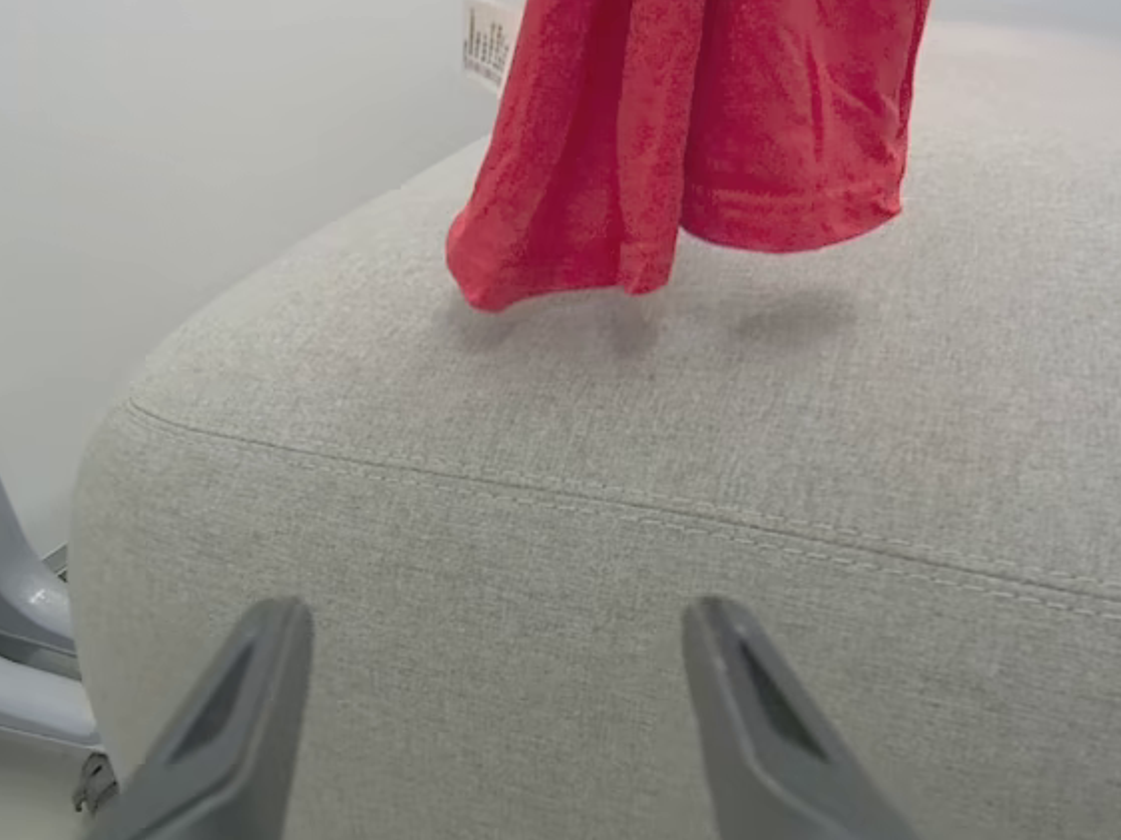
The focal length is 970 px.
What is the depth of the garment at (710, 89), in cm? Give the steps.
Real span ≈ 12.3 cm
Edge pixels: (505, 89), (910, 89)
Span in the image = 910 − 505 = 405 px
Distance from the camera = focal length × real span / span in the image = 970 × 12.3 / 405 = 29.5 cm
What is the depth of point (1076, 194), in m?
0.42
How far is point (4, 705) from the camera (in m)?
0.61
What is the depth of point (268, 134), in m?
0.88
